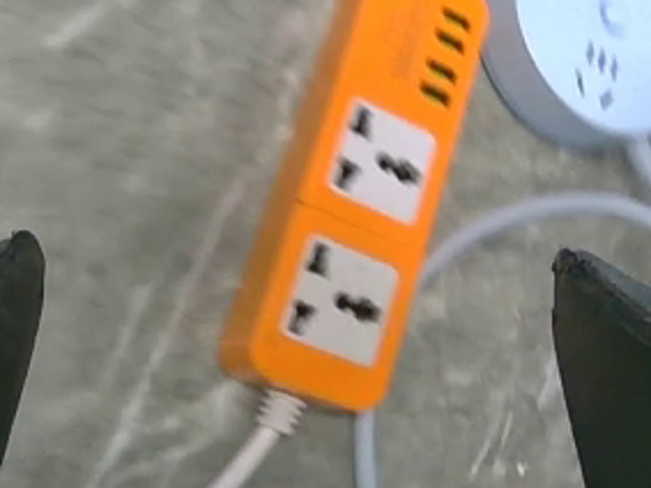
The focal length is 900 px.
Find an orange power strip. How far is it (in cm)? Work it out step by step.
Pixel: (316, 323)
Edges: (285, 154), (438, 198)
Size in pixels = √((438 - 285)² + (198 - 154)²) = 159 px
Actual size ≈ 5.4 cm
Depth = focal length · actual size / size in pixels = 900 · 5.4 / 159 = 30.6 cm
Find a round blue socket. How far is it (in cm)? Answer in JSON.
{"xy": [596, 47], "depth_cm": 35.8}
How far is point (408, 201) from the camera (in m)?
0.306
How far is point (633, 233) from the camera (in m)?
0.386
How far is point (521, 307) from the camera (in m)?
0.354
